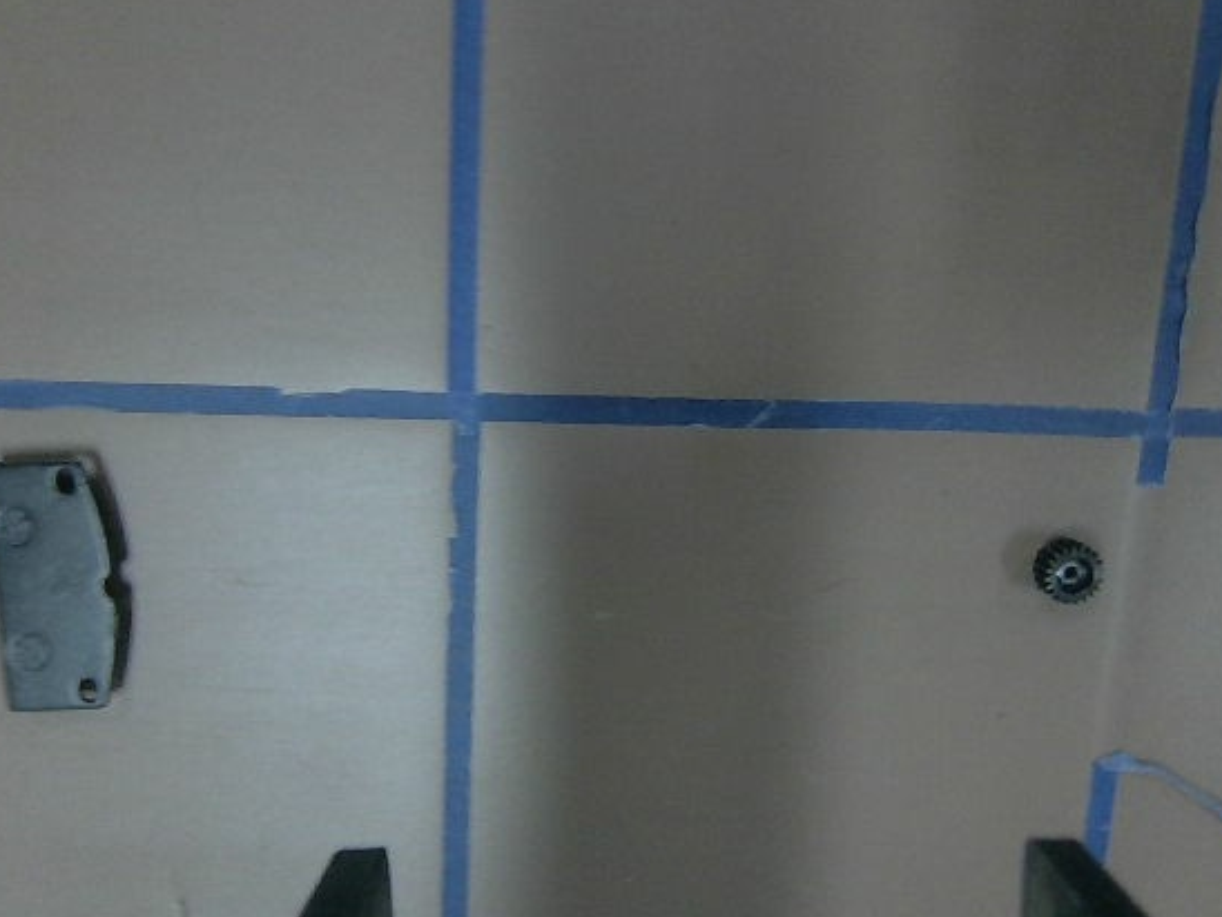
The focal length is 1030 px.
From the viewpoint of this photo, the small black toothed bearing gear at x=1067, y=565 is 36.2 centimeters away.
The real width of the small black toothed bearing gear at x=1067, y=565 is roughly 2.3 centimeters.
